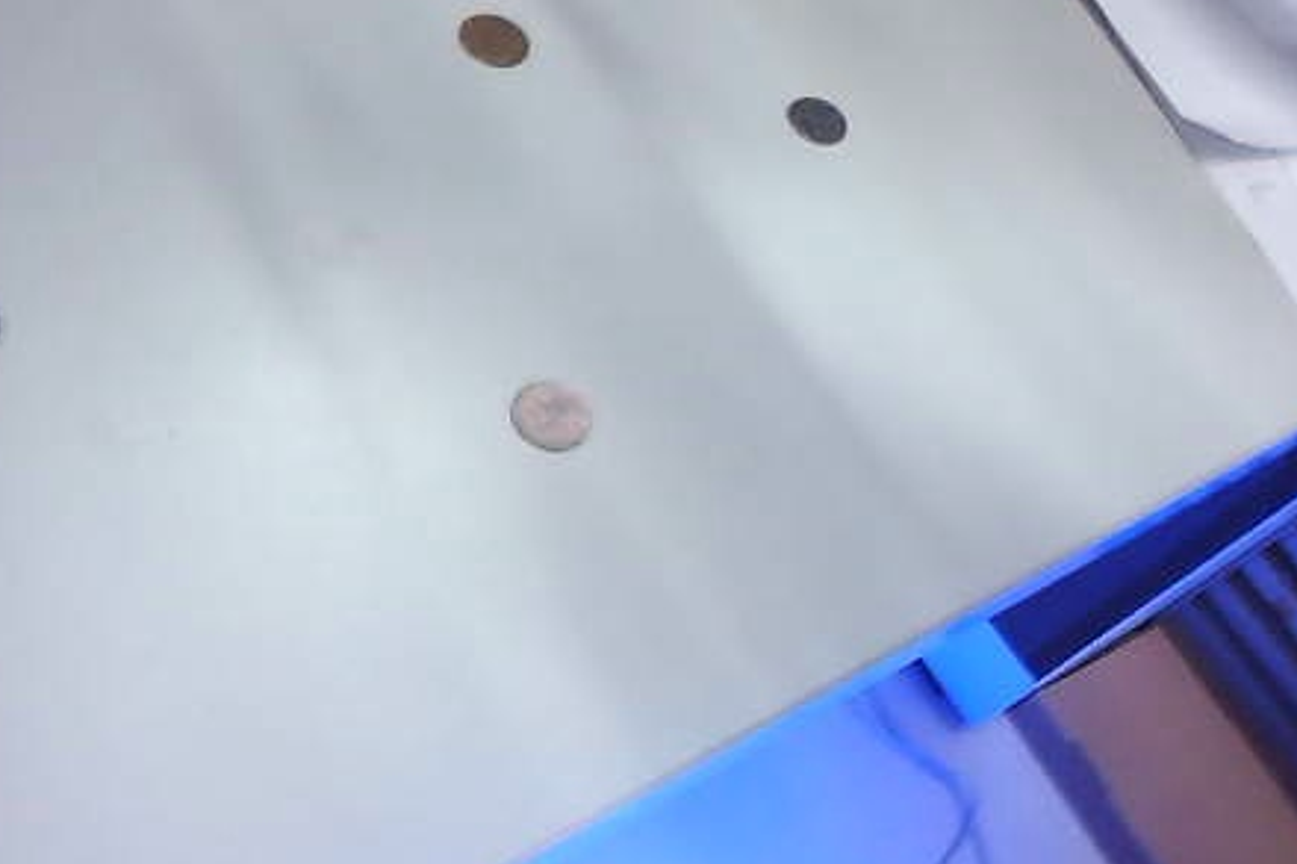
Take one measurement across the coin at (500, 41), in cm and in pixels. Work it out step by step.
Actual size: about 2.1 cm
Edges: (457, 33), (530, 48)
Size in the image = sqrt((530 - 457)^2 + (48 - 33)^2) = 75 px
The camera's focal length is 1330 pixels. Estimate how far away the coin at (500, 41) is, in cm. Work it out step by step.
Depth = focal length * actual size / size in the image = 1330 * 2.1 / 75 = 37.2 cm
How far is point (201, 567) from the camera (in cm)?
27.3
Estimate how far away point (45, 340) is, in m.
0.292
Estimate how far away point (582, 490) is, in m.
0.307
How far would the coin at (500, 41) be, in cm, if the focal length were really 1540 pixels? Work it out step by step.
Depth = focal length * actual size / size in the image = 1540 * 2.1 / 75 = 43.1 cm
